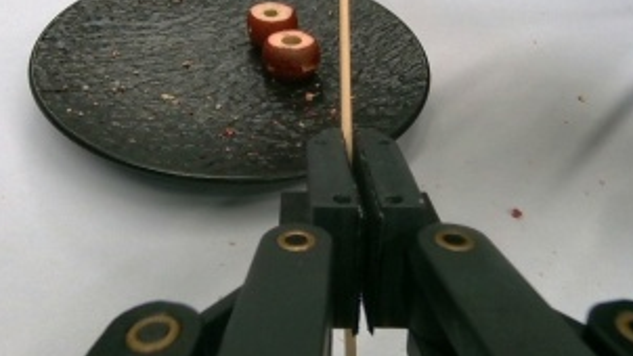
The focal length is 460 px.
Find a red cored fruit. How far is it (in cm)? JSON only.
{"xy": [273, 17], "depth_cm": 26.4}
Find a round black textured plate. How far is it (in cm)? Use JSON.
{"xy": [151, 84], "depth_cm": 23.5}
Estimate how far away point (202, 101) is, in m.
0.230
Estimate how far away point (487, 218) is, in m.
0.203
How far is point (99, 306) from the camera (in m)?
0.158
